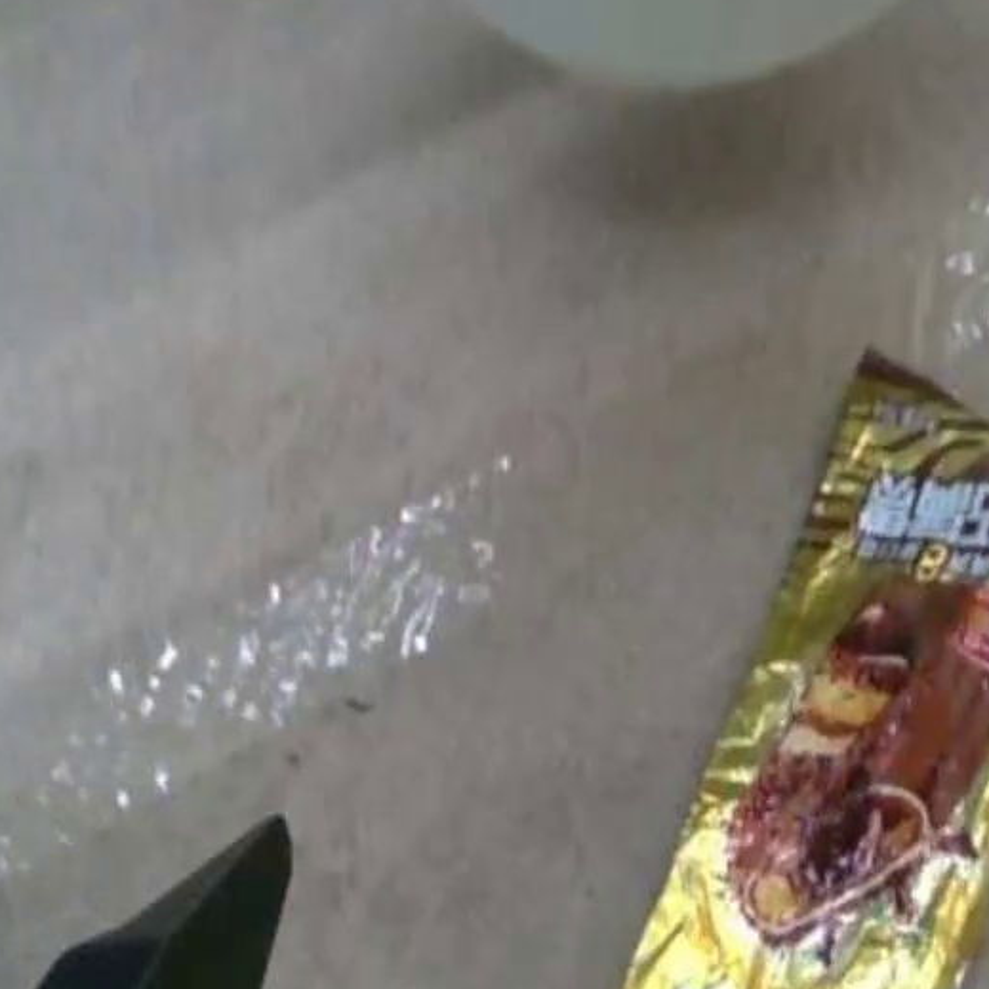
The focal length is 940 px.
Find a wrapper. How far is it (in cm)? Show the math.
Pixel: (847, 818)
Edges: (694, 799), (983, 911)
Apparent size = √((983 − 694)² + (911 − 799)²) = 310 px
Physical size ≈ 7.4 cm
Depth = focal length × physical size ÷ apparent size = 940 × 7.4 ÷ 310 = 22.4 cm
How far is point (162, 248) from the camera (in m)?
0.375
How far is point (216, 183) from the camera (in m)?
0.386
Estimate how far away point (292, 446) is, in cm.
33.1
